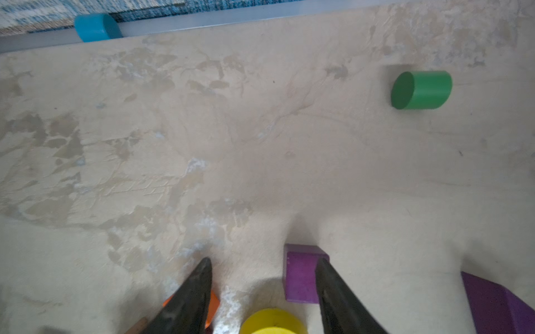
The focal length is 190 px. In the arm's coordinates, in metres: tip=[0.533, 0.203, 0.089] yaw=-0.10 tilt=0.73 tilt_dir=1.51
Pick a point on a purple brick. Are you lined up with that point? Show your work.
Purple brick: at (301, 255)
Where the gripper would land if lowered vertically: (268, 251)
Error right in the picture ≈ 0.024 m
Error up in the picture ≈ 0.001 m
Picture right, in the arm's axes = (cos(yaw), sin(yaw)) = (cos(-0.10), sin(-0.10)) = (0.995, -0.100)
Picture up, in the arm's axes = (-sin(yaw), cos(yaw)) = (0.100, 0.995)
Move = error right × picture right + error up × picture up = 0.024 × (0.995, -0.100) + 0.001 × (0.100, 0.995) = (0.024, -0.001) m
Target = tip + move = (0.533, 0.203) + (0.024, -0.001) = (0.557, 0.202) m
Length of the move = √(0.024² + (-0.001)²) = 0.024 m
Lined up (within 0.02 m)? 0.024 ≥ 0.02, so no
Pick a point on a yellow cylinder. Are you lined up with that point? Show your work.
Yellow cylinder: at (270, 320)
Where the gripper would land if lowered vertically: (268, 251)
Error right in the picture ≈ 0.002 m
Error up in the picture ≈ -0.040 m
Picture right, in the arm's axes = (cos(yaw), sin(yaw)) = (cos(-0.10), sin(-0.10)) = (0.995, -0.100)
Picture up, in the arm's axes = (-sin(yaw), cos(yaw)) = (0.100, 0.995)
Move = error right × picture right + error up × picture up = 0.002 × (0.995, -0.100) + (-0.040) × (0.100, 0.995) = (-0.002, -0.040) m
Target = tip + move = (0.533, 0.203) + (-0.002, -0.040) = (0.531, 0.163) m
Length of the move = √((-0.002)² + (-0.040)²) = 0.040 m
Lined up (within 0.02 m)? 0.040 ≥ 0.02, so no
